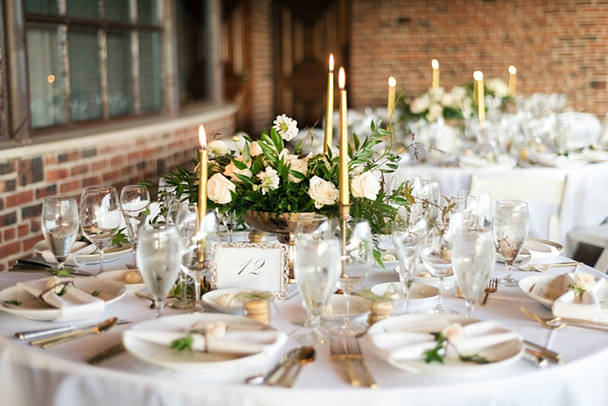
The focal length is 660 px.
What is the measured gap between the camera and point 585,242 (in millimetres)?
3277

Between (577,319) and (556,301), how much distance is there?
5 centimetres

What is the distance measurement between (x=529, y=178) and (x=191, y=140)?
2.91 meters

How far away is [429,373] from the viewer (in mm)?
1125

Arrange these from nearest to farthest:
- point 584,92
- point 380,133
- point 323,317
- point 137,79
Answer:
point 323,317 → point 380,133 → point 137,79 → point 584,92

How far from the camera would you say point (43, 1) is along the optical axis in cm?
337

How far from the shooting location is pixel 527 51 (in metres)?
7.04

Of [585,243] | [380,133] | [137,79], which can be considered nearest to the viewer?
[380,133]

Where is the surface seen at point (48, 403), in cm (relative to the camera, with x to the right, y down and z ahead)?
(-47, 37, 121)

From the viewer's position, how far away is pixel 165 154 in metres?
4.58

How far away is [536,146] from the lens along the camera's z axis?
4176mm

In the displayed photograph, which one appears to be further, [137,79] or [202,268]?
[137,79]

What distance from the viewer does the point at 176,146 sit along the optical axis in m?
4.77

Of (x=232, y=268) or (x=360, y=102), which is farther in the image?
(x=360, y=102)

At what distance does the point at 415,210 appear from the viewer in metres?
1.56

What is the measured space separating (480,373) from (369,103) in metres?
6.76

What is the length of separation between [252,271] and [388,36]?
635cm

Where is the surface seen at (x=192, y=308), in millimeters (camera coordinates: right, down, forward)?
(-250, 237, 1483)

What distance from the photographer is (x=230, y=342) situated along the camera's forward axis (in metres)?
1.19

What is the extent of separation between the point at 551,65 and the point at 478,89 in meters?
4.85

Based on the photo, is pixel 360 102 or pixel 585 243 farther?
pixel 360 102

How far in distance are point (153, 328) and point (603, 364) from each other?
2.80 feet

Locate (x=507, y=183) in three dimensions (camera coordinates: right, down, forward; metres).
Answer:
(0.87, -0.08, 2.84)
